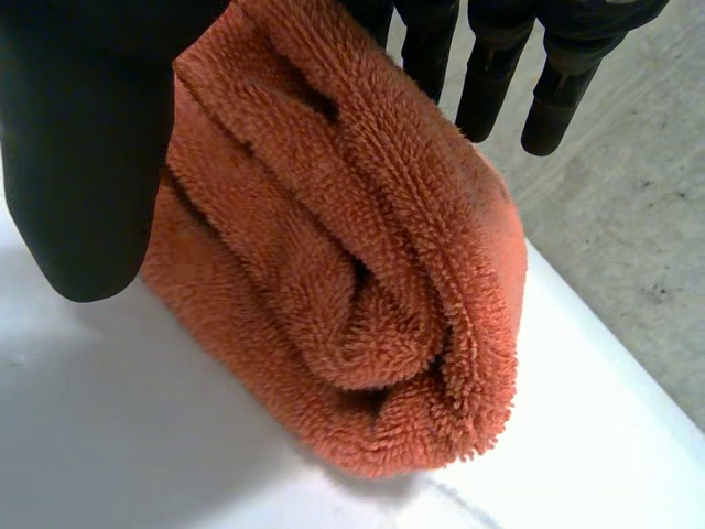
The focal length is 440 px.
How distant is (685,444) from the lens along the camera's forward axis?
400mm

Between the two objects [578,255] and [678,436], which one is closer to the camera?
[678,436]

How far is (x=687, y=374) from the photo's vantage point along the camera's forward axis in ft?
1.68

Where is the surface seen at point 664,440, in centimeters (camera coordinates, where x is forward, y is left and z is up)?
(35.7, -26.3, -14.9)

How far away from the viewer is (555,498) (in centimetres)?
18.4

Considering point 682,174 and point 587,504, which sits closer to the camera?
point 587,504

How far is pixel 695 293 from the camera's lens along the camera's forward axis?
1.667 ft

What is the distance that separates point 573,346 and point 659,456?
0.314ft

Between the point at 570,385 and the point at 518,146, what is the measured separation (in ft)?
1.45

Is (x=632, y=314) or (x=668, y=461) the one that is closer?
(x=668, y=461)

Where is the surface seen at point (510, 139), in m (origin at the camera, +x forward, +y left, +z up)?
(0.646, -0.242, 0.182)

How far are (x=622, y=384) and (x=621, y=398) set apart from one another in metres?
0.05

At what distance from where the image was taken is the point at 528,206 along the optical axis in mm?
628

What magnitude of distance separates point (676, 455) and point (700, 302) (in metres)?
0.24

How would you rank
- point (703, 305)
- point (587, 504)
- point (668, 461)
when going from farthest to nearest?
point (703, 305) > point (668, 461) > point (587, 504)

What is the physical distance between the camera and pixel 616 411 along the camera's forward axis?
0.32m

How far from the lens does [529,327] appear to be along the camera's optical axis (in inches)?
12.63

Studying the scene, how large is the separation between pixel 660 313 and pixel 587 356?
0.23m

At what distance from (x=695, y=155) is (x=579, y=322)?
257 mm

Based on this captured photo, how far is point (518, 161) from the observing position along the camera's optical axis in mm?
638

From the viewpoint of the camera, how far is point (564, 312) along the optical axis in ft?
1.45

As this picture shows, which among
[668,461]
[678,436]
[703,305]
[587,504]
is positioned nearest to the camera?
[587,504]

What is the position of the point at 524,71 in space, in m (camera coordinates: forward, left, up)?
(0.635, -0.260, 0.280)
